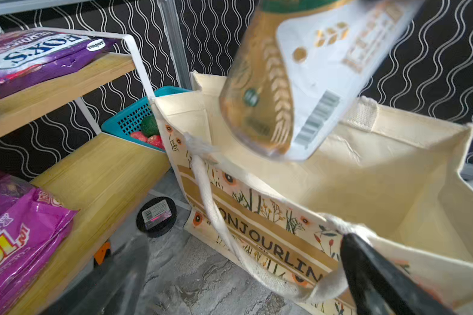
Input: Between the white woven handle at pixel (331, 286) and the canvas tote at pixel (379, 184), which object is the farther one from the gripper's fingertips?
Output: the canvas tote
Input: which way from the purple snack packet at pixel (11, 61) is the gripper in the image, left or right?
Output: right
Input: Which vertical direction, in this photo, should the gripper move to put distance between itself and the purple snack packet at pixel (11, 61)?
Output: down
